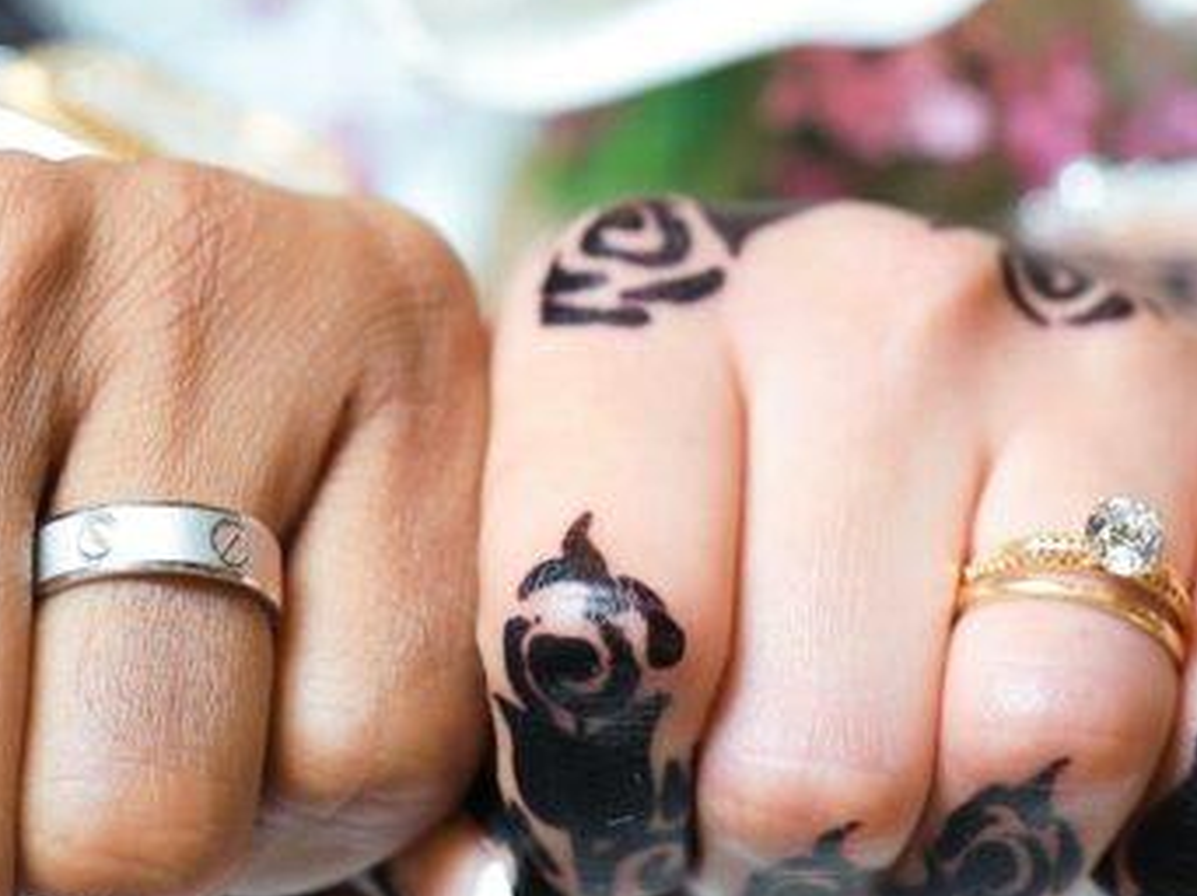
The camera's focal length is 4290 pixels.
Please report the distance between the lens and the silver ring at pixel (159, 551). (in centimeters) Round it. 33cm
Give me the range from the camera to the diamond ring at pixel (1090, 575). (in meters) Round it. 0.35m
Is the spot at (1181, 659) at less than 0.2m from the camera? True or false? False
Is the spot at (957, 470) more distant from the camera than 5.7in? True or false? True
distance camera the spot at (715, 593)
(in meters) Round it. 0.35m
